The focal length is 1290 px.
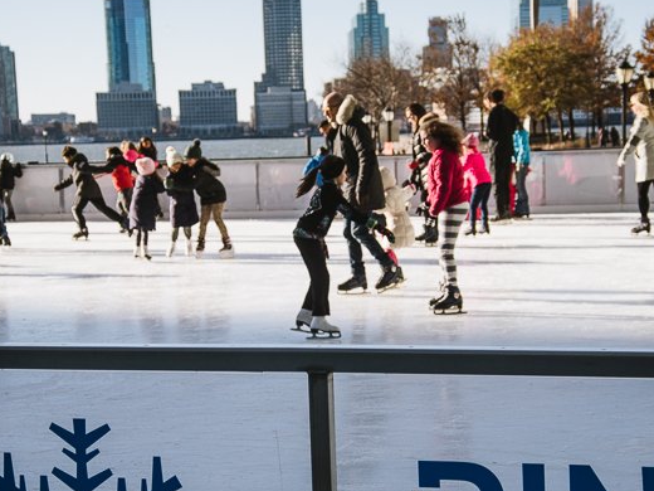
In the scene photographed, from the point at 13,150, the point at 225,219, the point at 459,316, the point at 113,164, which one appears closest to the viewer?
the point at 459,316

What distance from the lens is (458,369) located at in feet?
7.64

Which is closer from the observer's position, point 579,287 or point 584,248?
point 579,287

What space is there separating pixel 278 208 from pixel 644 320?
14703mm

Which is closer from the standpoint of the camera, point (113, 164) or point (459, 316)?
point (459, 316)

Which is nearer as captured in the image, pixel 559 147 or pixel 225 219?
pixel 225 219

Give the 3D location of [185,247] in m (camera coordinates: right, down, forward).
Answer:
(-1.84, 0.03, 16.74)

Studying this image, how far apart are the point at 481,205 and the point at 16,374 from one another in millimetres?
14256

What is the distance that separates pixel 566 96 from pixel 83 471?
79.6 metres

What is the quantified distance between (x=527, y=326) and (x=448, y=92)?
72.3 meters

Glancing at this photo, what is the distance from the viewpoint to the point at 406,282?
37.8ft

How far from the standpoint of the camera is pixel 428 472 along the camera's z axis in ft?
7.82

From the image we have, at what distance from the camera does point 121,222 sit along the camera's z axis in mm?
17763

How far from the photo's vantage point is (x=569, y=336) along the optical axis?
811cm

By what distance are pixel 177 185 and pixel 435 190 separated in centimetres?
549

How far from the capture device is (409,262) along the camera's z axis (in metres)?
13.4

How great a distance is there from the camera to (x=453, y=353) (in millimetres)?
2322

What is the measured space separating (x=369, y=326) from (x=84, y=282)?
4516 mm

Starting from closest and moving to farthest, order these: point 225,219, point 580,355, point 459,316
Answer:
point 580,355 < point 459,316 < point 225,219

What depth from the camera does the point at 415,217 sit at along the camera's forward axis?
19.1 m

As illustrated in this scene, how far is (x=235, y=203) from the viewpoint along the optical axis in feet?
76.7

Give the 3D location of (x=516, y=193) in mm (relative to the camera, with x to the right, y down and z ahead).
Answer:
(2877, -791, 19565)

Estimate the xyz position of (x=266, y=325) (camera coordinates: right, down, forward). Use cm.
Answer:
(-43, 56, 903)
